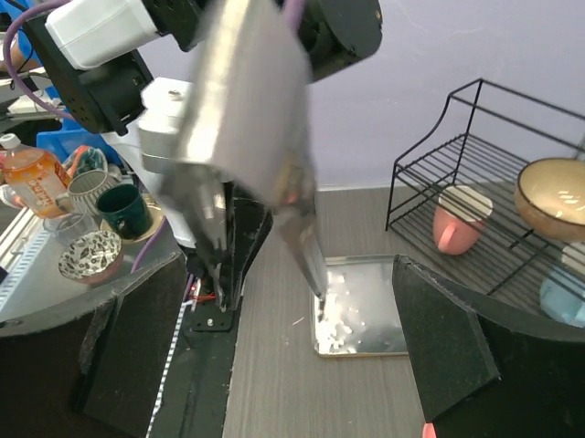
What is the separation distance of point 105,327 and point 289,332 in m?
0.520

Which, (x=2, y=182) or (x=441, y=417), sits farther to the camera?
(x=2, y=182)

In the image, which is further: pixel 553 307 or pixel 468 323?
pixel 553 307

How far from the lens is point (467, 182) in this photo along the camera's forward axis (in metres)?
0.775

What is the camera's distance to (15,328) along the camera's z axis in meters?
0.066

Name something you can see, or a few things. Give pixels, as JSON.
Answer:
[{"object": "thin metal sheet", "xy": [247, 109]}]

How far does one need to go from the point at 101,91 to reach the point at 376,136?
1.798 feet

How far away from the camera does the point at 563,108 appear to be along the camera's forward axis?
28.02 inches

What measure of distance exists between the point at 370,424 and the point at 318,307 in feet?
0.624

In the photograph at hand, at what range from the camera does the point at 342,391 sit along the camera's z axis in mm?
508

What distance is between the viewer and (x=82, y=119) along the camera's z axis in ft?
1.387

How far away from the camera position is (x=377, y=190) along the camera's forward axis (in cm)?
78.9

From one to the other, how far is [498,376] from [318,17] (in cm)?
18.1

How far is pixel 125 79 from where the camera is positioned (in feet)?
1.368

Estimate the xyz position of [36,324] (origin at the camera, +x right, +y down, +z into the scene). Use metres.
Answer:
(-0.051, 0.021, 0.070)

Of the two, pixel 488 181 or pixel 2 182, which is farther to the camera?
pixel 2 182

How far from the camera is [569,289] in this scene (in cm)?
43.9

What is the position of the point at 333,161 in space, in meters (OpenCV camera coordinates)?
(0.091, -0.131, 0.830)
